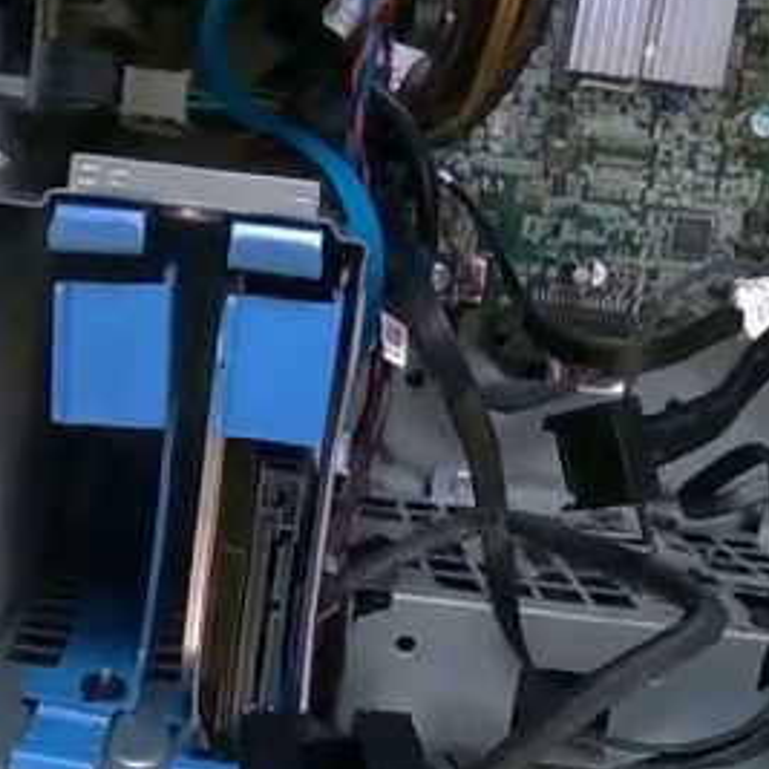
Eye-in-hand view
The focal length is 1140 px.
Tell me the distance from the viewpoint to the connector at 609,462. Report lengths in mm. 153 mm.
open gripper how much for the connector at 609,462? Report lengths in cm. 1.2 cm.
